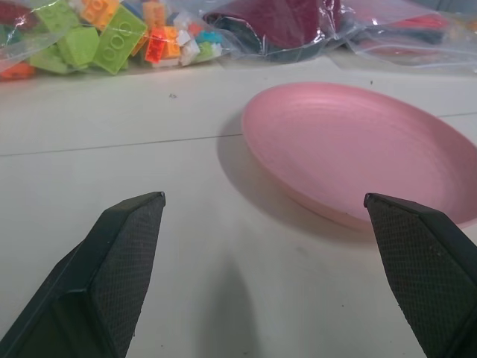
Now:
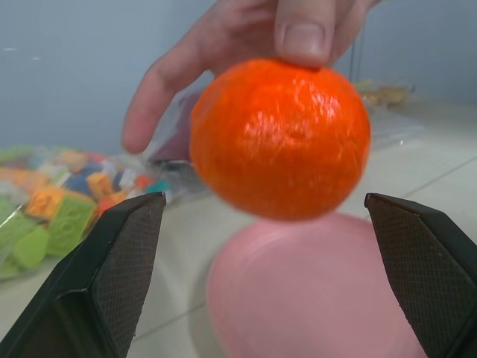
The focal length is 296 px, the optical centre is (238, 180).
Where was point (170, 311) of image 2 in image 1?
[199, 131]
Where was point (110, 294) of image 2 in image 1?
on the gripper
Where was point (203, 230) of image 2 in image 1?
[245, 85]
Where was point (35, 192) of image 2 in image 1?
[91, 1]
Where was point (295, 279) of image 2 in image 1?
[327, 139]
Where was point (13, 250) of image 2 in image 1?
[63, 45]
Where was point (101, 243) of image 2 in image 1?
on the gripper
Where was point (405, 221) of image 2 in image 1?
on the gripper
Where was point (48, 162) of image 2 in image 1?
out of view
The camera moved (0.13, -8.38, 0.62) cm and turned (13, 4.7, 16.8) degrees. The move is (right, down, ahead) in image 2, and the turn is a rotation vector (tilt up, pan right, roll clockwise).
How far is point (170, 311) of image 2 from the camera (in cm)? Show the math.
Same point in image 1: (199, 131)
Lens distortion: small
With the camera's turn undone = (199, 131) rotated by (-13, -4.7, -16.8) degrees = (172, 215)
Shift in y = 215 − 311 = -96 px
Pixels from centre = 215 − 180 = 35 px
Depth = (focal length × move down − pixels from centre × move ahead) / shift = (296 × (-8.38) − 35 × 0.62) / (-96) = (-2480.48 − 21.7) / (-96) = -2502.18 / (-96) = 26.1 cm
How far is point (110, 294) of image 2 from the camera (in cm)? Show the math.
Same point in image 1: it moves with the camera, so can't triangulate
Estimated depth ≈ 6.3 cm
